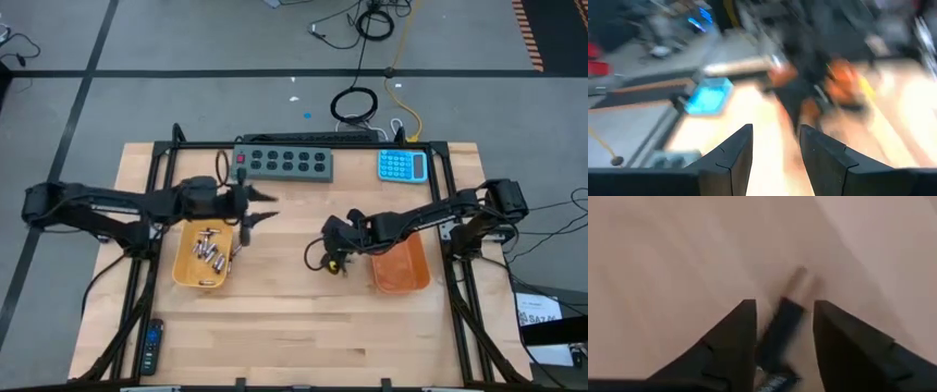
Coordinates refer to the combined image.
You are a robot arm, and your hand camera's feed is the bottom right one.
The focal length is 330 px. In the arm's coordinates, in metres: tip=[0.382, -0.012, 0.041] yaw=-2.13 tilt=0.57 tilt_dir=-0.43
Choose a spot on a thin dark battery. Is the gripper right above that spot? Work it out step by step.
Thin dark battery: pixel (783, 327)
Spot straight below the gripper: (787, 313)
Offset right in the image ≈ -0.002 m
Offset up in the image ≈ -0.006 m
Image right, in the arm's axes = (cos(yaw), sin(yaw)) = (cos(-2.13), sin(-2.13)) = (-0.531, -0.848)
Image up, in the arm's axes = (-sin(yaw), cos(yaw)) = (0.848, -0.531)
Move = offset right · image right + offset up · image up = -0.002 · (-0.531, -0.848) + (-0.006) · (0.848, -0.531) = (-0.004, 0.005) m
Target = tip + move = (0.382, -0.012) + (-0.004, 0.005) = (0.378, -0.007) m
Length of the move = √((-0.004)² + 0.005²) = 0.006 m
Lined up (within 0.02 m)? 0.006 < 0.02, so yes
